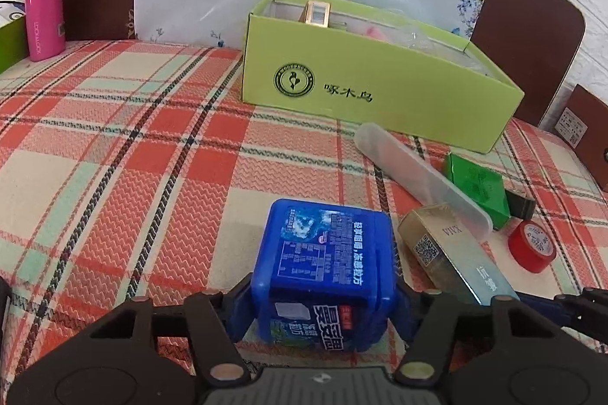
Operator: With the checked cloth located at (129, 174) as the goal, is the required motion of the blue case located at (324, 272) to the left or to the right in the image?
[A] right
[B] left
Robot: B
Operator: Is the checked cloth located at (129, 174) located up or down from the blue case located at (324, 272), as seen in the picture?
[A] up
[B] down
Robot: A
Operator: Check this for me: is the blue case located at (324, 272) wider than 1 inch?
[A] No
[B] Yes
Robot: B
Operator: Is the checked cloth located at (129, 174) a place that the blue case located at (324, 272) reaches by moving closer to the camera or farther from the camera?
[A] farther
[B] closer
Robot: A
